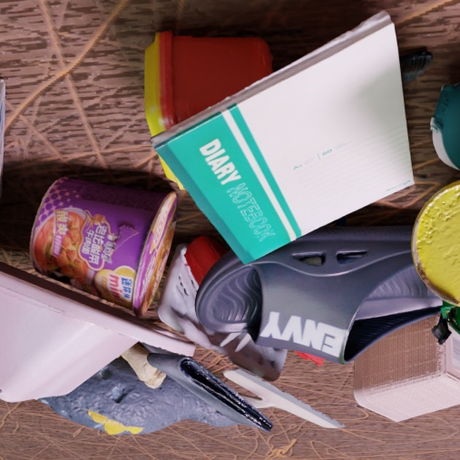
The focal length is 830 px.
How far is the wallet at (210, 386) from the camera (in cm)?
82.6
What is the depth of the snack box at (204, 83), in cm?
54.0
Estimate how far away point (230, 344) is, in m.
0.78
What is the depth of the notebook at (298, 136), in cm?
55.3
